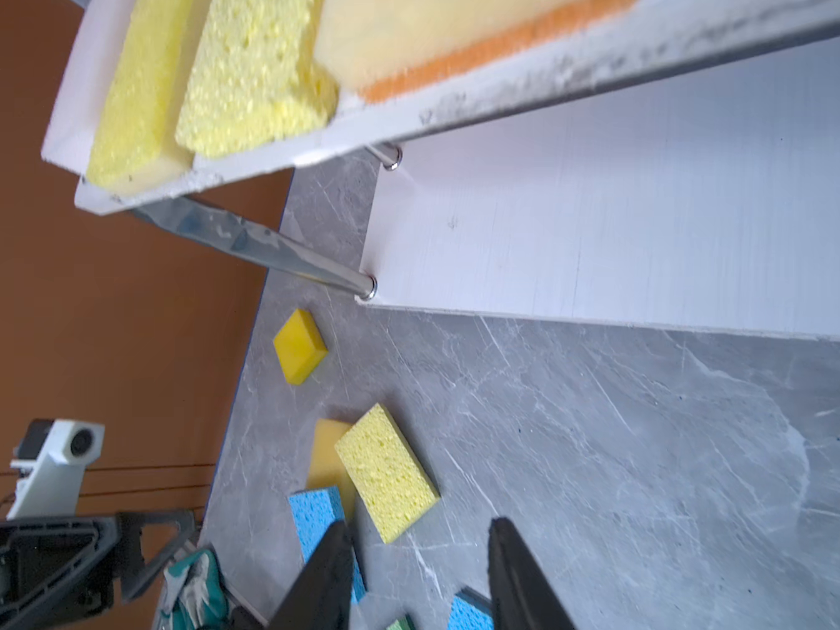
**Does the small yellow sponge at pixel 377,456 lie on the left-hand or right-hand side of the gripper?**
My answer: left.

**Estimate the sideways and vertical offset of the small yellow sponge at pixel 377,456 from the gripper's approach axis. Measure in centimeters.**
It's 4.4 cm to the left and 28.1 cm down.

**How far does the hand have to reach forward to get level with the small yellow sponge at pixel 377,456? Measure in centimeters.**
Roughly 29.6 cm ahead of the tips.

